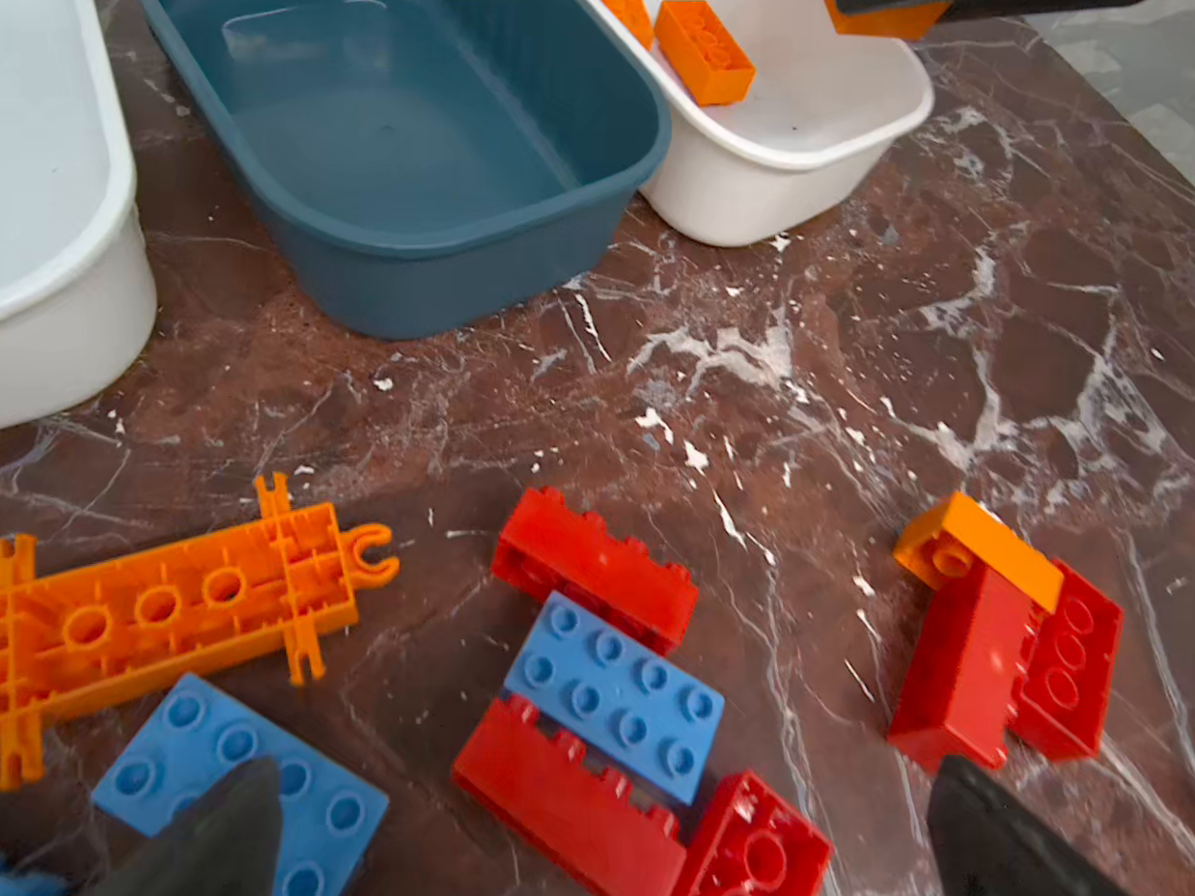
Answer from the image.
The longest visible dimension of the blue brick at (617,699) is 6cm.
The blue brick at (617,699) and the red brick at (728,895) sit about 6cm from each other.
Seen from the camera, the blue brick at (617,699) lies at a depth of 20cm.
